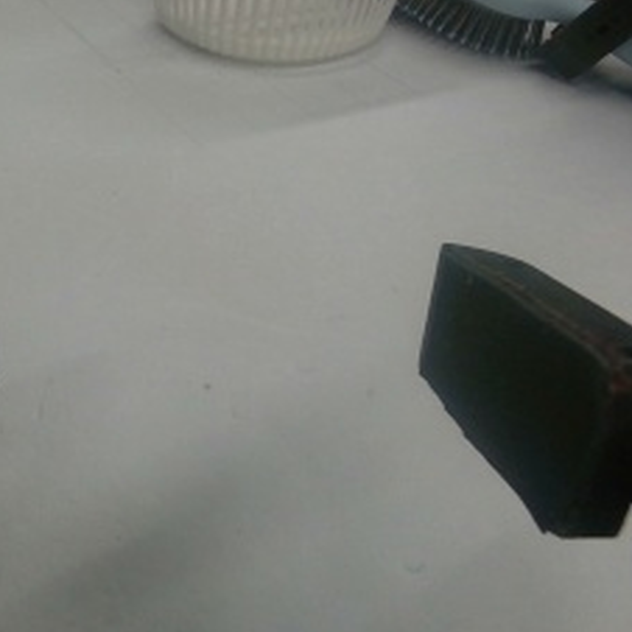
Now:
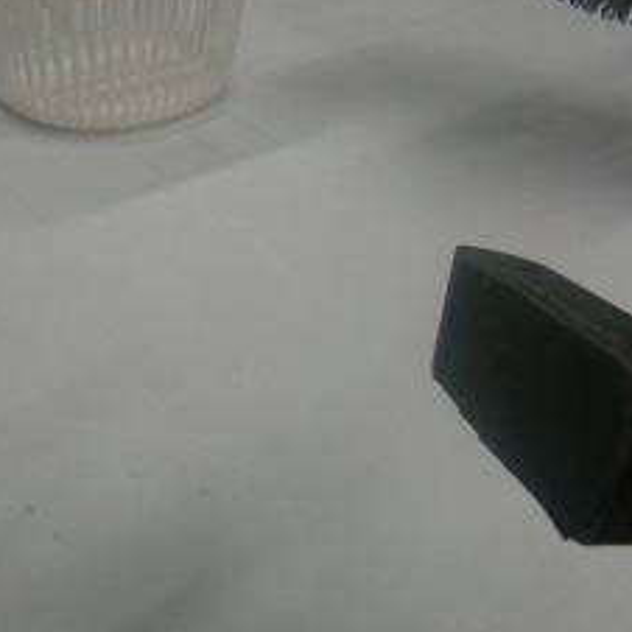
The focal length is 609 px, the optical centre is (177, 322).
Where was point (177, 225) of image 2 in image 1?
[332, 156]
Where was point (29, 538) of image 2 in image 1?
[222, 403]
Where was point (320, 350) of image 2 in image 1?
hidden
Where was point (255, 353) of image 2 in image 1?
[417, 275]
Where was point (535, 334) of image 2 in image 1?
on the gripper
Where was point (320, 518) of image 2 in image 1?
hidden
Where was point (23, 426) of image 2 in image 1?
[206, 312]
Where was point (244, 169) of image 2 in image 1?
[393, 113]
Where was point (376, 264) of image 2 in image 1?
[529, 210]
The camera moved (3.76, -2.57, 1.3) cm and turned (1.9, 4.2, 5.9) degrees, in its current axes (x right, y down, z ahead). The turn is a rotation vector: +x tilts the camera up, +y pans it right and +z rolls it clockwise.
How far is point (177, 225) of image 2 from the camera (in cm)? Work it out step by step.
Same point in image 1: (332, 156)
Lens distortion: small
With the camera's turn undone = (332, 156) rotated by (-1.9, -4.2, -5.9) degrees = (268, 167)
Disparity in x = 268 - 177 = 91 px
Pixels from centre = 268 - 177 = 91 px
Depth = (focal length * move right - pixels from centre * move ahead) / disparity = (609 * 3.76 - 91 * 1.3) / 91 = (2289.84 - 118.3) / 91 = 2171.54 / 91 = 23.9 cm
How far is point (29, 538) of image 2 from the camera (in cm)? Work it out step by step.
Same point in image 1: (222, 403)
Lens distortion: small
With the camera's turn undone = (222, 403) rotated by (-1.9, -4.2, -5.9) degrees = (187, 421)
Disparity in x = 187 - 29 = 158 px
Pixels from centre = 187 - 177 = 10 px
Depth = (focal length * move right - pixels from centre * move ahead) / disparity = (609 * 3.76 - 10 * 1.3) / 158 = (2289.84 - 13) / 158 = 2276.84 / 158 = 14.4 cm
